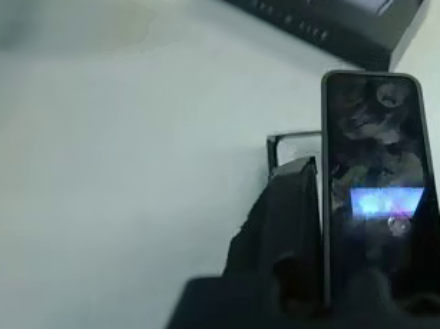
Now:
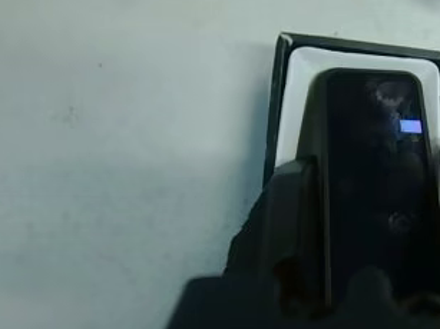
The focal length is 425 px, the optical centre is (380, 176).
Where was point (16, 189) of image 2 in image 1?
[110, 272]
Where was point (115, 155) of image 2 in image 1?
[172, 238]
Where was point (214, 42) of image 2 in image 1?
[228, 153]
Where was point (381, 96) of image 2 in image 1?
moved
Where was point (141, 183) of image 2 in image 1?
[191, 253]
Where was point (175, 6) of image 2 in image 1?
[201, 136]
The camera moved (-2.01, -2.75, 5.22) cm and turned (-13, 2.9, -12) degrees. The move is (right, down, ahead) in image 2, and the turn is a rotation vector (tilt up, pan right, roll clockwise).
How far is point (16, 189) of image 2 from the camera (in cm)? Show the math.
Same point in image 1: (110, 272)
Lens distortion: small
With the camera's turn undone = (110, 272) rotated by (13, -2.9, 12) degrees = (77, 115)
Disparity in y = 115 - 189 = -74 px
Pixels from centre = 115 - 176 = -61 px
Depth = (focal length * move down - pixels from centre * move ahead) / disparity = (425 * (-2.75) - (-61) * 5.22) / (-74) = (-1168.75 - (-318.42)) / (-74) = -850.33 / (-74) = 11.5 cm
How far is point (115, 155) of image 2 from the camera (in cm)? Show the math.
Same point in image 1: (172, 238)
Lens distortion: small
With the camera's turn undone = (172, 238) rotated by (13, -2.9, 12) degrees = (145, 94)
Disparity in y = 94 - 155 = -61 px
Pixels from centre = 94 - 176 = -82 px
Depth = (focal length * move down - pixels from centre * move ahead) / disparity = (425 * (-2.75) - (-82) * 5.22) / (-61) = (-1168.75 - (-428.04)) / (-61) = -740.71 / (-61) = 12.1 cm
